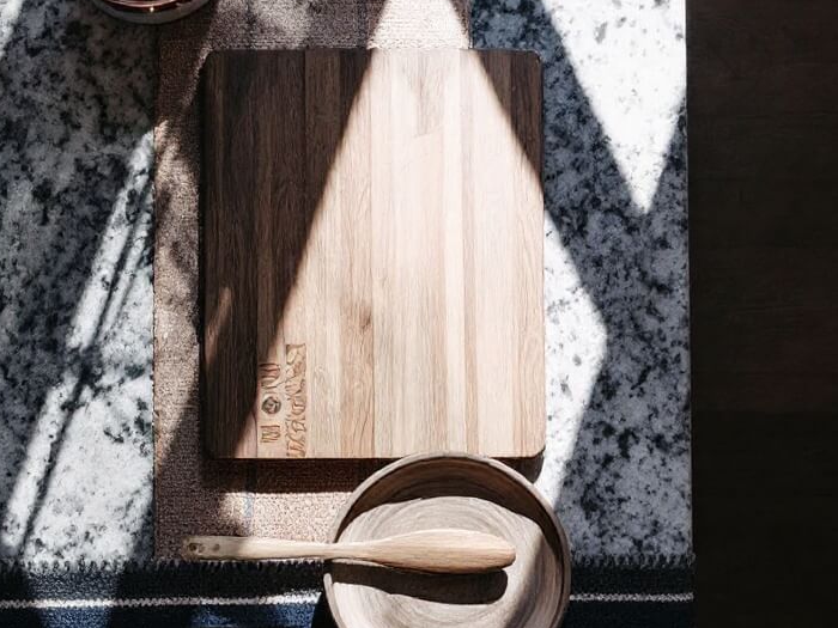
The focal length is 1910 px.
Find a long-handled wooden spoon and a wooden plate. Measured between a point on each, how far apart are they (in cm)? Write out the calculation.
Long-handled wooden spoon: pixel (366, 553), depth ≈ 162.4 cm
Wooden plate: pixel (450, 605), depth ≈ 165.4 cm
Offset across the image ≈ 9.0 cm
Depth offset = 165.4 − 162.4 = 3.0 cm
Distance = √(offset across the image² + depth offset²) = √(9.0² + 3.0²) = 9.5 cm
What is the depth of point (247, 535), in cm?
167.7
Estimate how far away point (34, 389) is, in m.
1.699
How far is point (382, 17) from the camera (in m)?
1.721
